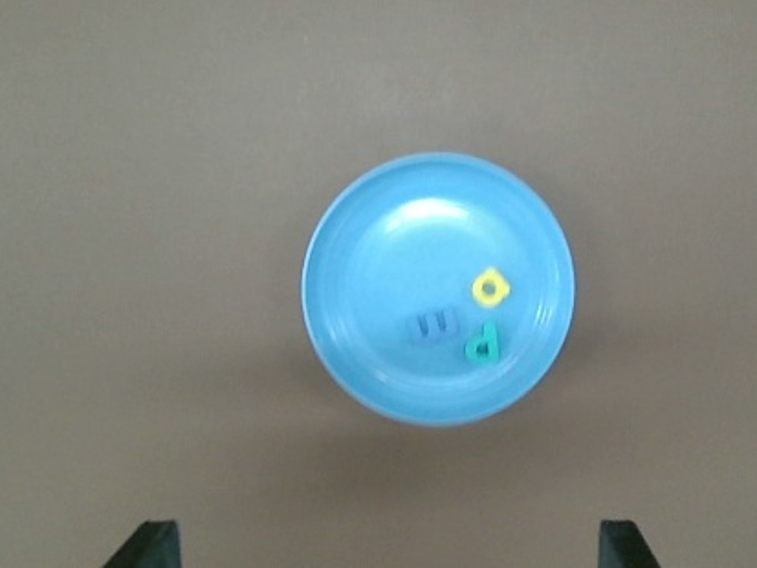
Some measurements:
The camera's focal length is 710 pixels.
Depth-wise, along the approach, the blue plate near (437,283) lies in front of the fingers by 37.2 centimeters.
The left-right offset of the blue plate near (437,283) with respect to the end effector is 1.0 centimeters right.
